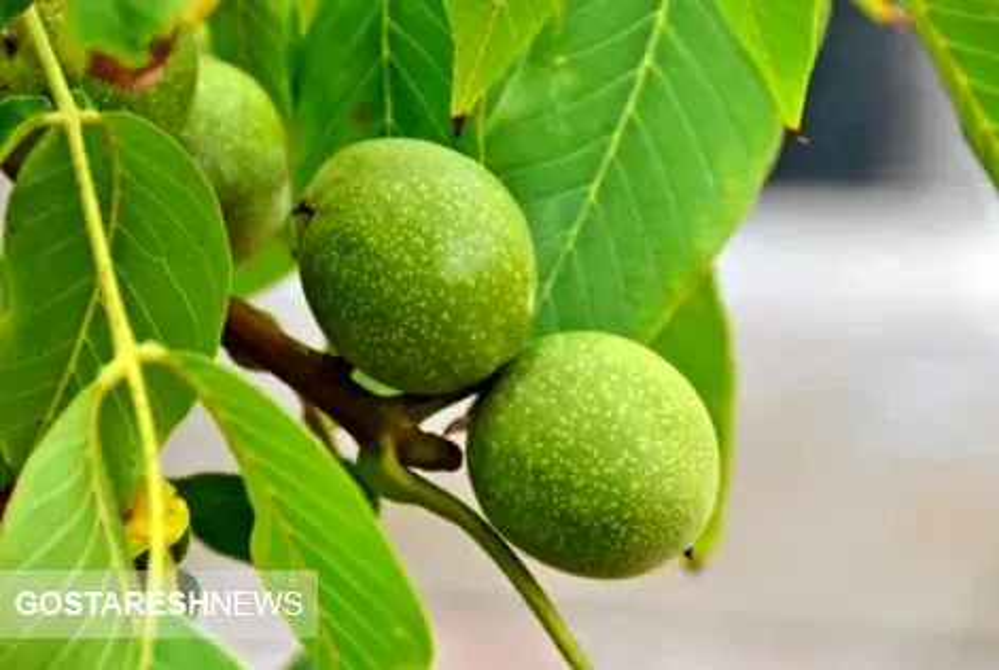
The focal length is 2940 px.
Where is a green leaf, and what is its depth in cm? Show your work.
Pixel: (709, 378)
Opposite edges: (703, 280), (707, 556)
Size in pixels = √((707 - 703)² + (556 - 280)²) = 276 px
True size ≈ 5.3 cm
Distance from the camera = focal length · true size / size in pixels = 2940 · 5.3 / 276 = 56.5 cm
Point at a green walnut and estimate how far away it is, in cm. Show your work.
Pixel: (416, 263)
Opposite edges: (342, 149), (486, 376)
Size in pixels = √((486 - 342)² + (376 - 149)²) = 269 px
True size ≈ 4.5 cm
Distance from the camera = focal length · true size / size in pixels = 2940 · 4.5 / 269 = 49.2 cm
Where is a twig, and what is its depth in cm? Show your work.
Pixel: (336, 391)
Opposite edges: (228, 319), (457, 467)
Size in pixels = √((457 - 228)² + (467 - 319)²) = 273 px
True size ≈ 4.7 cm
Distance from the camera = focal length · true size / size in pixels = 2940 · 4.7 / 273 = 50.6 cm
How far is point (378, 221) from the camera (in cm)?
49.5
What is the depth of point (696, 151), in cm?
52.4
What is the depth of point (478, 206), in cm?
49.8
